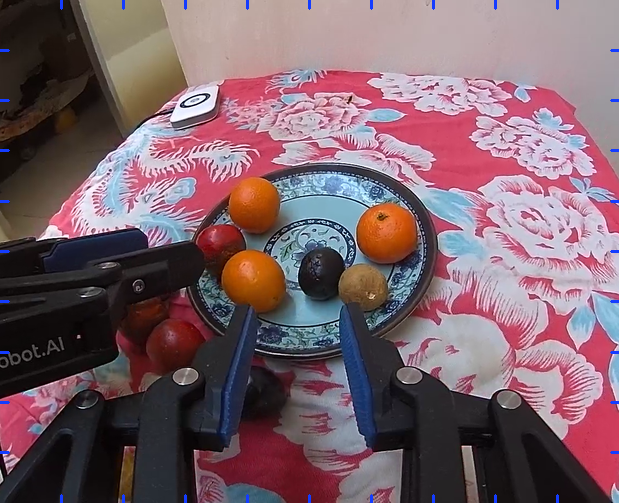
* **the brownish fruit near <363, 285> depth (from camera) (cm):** 16
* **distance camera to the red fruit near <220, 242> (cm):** 18
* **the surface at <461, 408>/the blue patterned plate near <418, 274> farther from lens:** blue patterned plate near <418, 274>
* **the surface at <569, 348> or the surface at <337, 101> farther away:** surface at <337, 101>
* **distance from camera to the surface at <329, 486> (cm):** 12
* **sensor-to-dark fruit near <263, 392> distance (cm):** 13
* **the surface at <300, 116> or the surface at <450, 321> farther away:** surface at <300, 116>
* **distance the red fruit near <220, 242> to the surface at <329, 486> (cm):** 14
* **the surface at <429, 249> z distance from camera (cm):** 18
